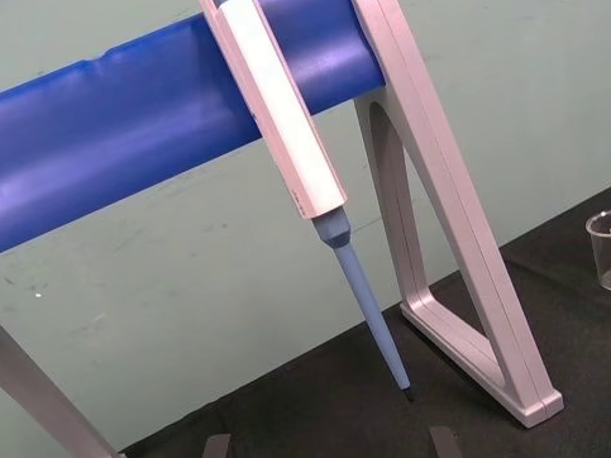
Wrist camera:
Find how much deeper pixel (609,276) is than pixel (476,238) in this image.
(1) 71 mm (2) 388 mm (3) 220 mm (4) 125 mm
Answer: 1
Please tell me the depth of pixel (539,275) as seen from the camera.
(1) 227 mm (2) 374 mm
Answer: 2
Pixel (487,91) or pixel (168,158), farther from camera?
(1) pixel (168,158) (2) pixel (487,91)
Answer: 2
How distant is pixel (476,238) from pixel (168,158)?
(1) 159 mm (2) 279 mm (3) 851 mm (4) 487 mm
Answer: 1
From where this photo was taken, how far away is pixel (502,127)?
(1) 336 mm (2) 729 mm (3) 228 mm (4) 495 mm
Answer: 2
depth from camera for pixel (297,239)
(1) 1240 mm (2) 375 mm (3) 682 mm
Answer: 3
